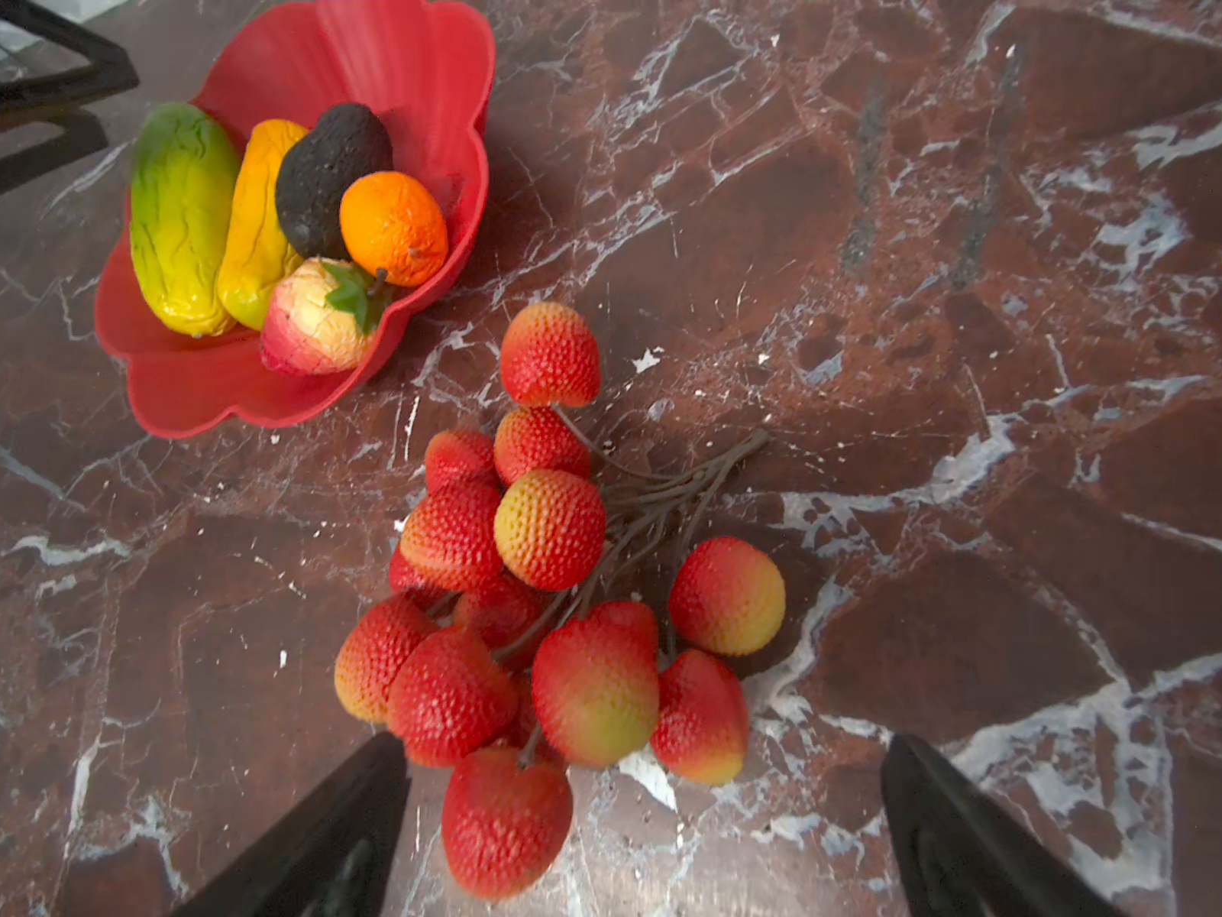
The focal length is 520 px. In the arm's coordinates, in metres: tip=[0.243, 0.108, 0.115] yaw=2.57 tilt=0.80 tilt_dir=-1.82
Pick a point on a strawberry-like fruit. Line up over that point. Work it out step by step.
Strawberry-like fruit: pixel (726, 603)
Going straight down, the gripper lands at: (708, 699)
Error right in the image ≈ 0.008 m
Error up in the image ≈ 0.026 m
Image right, in the arm's axes = (cos(yaw), sin(yaw)) = (cos(2.57), sin(2.57)) = (-0.841, 0.541)
Image up, in the arm's axes = (-sin(yaw), cos(yaw)) = (-0.541, -0.841)
Move = error right × image right + error up × image up = 0.008 × (-0.841, 0.541) + 0.026 × (-0.541, -0.841) = (-0.021, -0.018) m
Target = tip + move = (0.243, 0.108) + (-0.021, -0.018) = (0.222, 0.090) m
Length of the move = √((-0.021)² + (-0.018)²) = 0.028 m
Lined up before the move (within 0.02 m)? 0.028 ≥ 0.02, so no
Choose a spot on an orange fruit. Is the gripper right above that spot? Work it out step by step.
Orange fruit: pixel (395, 234)
Going straight down, the gripper lands at: (708, 699)
Error right in the image ≈ -0.138 m
Error up in the image ≈ 0.187 m
Image right, in the arm's axes = (cos(yaw), sin(yaw)) = (cos(2.57), sin(2.57)) = (-0.841, 0.541)
Image up, in the arm's axes = (-sin(yaw), cos(yaw)) = (-0.541, -0.841)
Move = error right × image right + error up × image up = -0.138 × (-0.841, 0.541) + 0.187 × (-0.541, -0.841) = (0.015, -0.232) m
Target = tip + move = (0.243, 0.108) + (0.015, -0.232) = (0.258, -0.124) m
Length of the move = √(0.015² + (-0.232)²) = 0.232 m
Lined up (within 0.02 m)? 0.232 ≥ 0.02, so no
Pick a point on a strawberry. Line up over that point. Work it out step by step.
Strawberry: pixel (547, 351)
Going straight down, the gripper lands at: (708, 699)
Error right in the image ≈ -0.048 m
Error up in the image ≈ 0.108 m
Image right, in the arm's axes = (cos(yaw), sin(yaw)) = (cos(2.57), sin(2.57)) = (-0.841, 0.541)
Image up, in the arm's axes = (-sin(yaw), cos(yaw)) = (-0.541, -0.841)
Move = error right × image right + error up × image up = -0.048 × (-0.841, 0.541) + 0.108 × (-0.541, -0.841) = (-0.018, -0.117) m
Target = tip + move = (0.243, 0.108) + (-0.018, -0.117) = (0.225, -0.009) m
Length of the move = √((-0.018)² + (-0.117)²) = 0.118 m
Lined up before the move (within 0.02 m)? 0.118 ≥ 0.02, so no
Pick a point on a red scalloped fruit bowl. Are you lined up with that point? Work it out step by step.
Red scalloped fruit bowl: pixel (395, 55)
Going straight down, the gripper lands at: (708, 699)
Error right in the image ≈ -0.164 m
Error up in the image ≈ 0.312 m
Image right, in the arm's axes = (cos(yaw), sin(yaw)) = (cos(2.57), sin(2.57)) = (-0.841, 0.541)
Image up, in the arm's axes = (-sin(yaw), cos(yaw)) = (-0.541, -0.841)
Move = error right × image right + error up × image up = -0.164 × (-0.841, 0.541) + 0.312 × (-0.541, -0.841) = (-0.031, -0.351) m
Target = tip + move = (0.243, 0.108) + (-0.031, -0.351) = (0.212, -0.243) m
Length of the move = √((-0.031)² + (-0.351)²) = 0.352 m
Lined up (within 0.02 m)? 0.352 ≥ 0.02, so no
